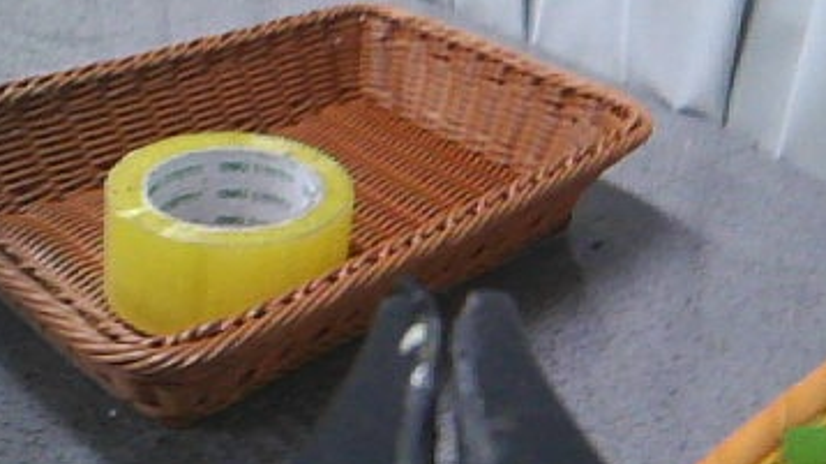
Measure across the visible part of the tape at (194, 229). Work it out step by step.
Actual size ≈ 10.3 cm
Opposite edges: (104, 233), (349, 233)
Apparent size = 349 − 104 = 245 px
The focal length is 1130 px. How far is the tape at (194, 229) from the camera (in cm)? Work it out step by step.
Depth = focal length × actual size ÷ apparent size = 1130 × 10.3 ÷ 245 = 47.5 cm
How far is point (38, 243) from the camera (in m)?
0.538
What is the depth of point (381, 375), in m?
0.093
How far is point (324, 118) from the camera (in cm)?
70.2
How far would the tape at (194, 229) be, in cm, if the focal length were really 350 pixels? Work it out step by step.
Depth = focal length × actual size ÷ apparent size = 350 × 10.3 ÷ 245 = 14.7 cm
